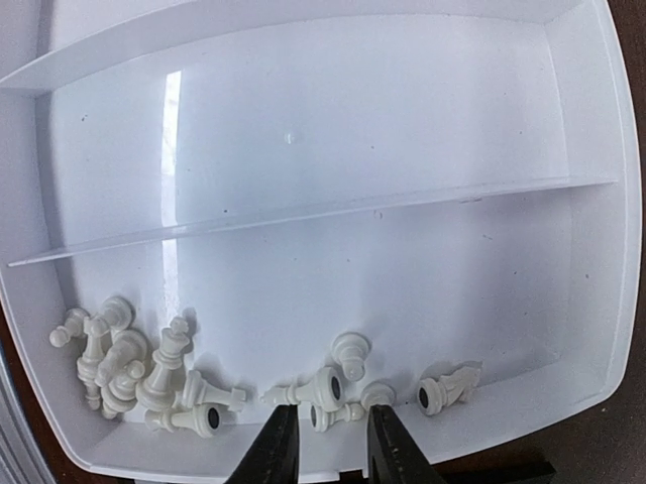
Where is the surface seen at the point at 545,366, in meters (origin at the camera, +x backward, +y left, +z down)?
(-0.152, -0.119, 0.069)

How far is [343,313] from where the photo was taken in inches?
5.57

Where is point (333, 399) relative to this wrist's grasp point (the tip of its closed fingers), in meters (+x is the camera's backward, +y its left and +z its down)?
(-0.038, -0.001, 0.011)

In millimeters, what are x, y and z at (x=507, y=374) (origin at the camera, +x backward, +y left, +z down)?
(-152, -93, 70)

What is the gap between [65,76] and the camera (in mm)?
113

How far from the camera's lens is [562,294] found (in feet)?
0.479

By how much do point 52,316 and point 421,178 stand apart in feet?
0.592

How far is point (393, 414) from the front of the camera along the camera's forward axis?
0.273 ft

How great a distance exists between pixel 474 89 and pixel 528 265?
0.276 feet

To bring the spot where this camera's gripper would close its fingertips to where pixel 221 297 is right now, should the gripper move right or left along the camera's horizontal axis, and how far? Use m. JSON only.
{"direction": "left", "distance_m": 0.046}

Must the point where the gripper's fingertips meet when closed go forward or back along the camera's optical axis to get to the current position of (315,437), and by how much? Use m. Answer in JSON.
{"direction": "forward", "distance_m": 0.045}

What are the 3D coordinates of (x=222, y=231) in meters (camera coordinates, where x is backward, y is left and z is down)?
(-0.134, 0.042, -0.003)

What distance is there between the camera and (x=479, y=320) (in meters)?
0.145

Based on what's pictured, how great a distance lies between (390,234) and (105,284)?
130 mm

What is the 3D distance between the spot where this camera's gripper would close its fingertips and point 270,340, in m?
0.058

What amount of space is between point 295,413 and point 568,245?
14.7cm

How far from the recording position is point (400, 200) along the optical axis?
135 millimetres

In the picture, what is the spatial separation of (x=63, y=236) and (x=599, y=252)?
0.251 meters

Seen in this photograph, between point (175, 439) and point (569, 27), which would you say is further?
point (175, 439)

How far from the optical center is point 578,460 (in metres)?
0.176

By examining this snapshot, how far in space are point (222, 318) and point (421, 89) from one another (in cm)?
12.7

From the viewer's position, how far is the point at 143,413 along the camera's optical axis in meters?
0.147

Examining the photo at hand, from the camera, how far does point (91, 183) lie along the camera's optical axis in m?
0.127

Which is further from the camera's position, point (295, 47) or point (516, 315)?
point (516, 315)
